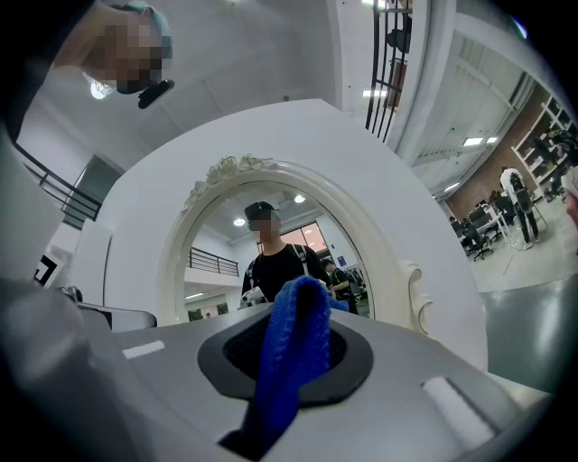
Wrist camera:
Of the spot at (x=378, y=212) and the spot at (x=294, y=150), the camera is closer to the spot at (x=378, y=212).
The picture puts the spot at (x=304, y=196) at a depth of 312 mm.
The distance from the camera to the spot at (x=328, y=180) is 265 mm.
The camera sees the spot at (x=375, y=178) at a depth of 294 mm.
The estimated depth of the spot at (x=412, y=244) from the camera is 214 mm.
By my estimate, the spot at (x=368, y=124) is 2330 mm from the camera.
